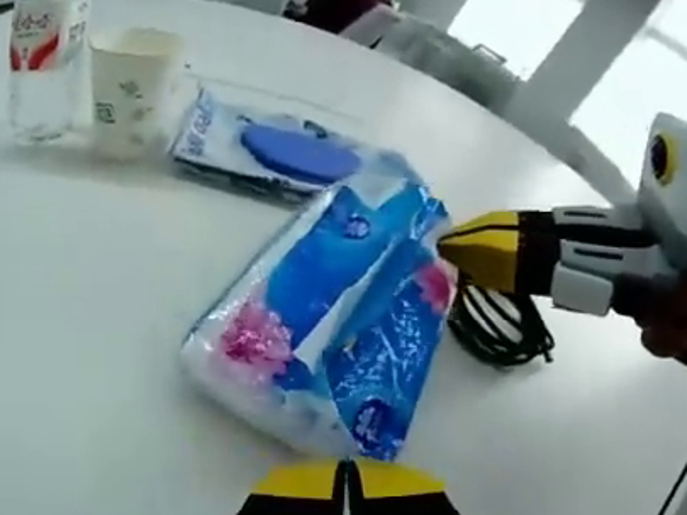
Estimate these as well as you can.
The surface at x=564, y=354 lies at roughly 11.0 inches from the camera.
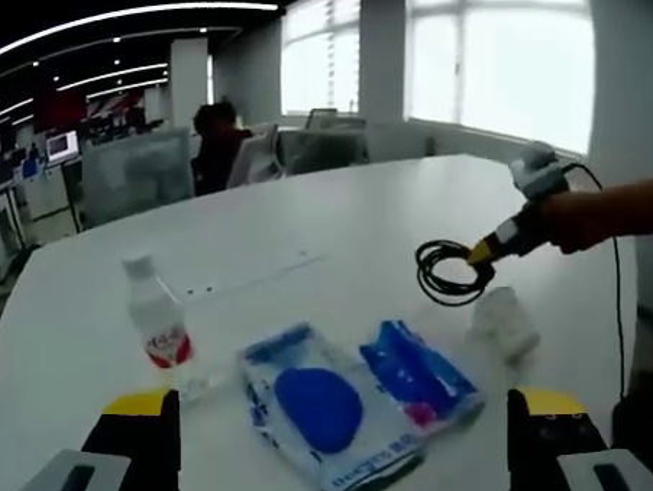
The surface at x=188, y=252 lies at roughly 24.9 inches from the camera.
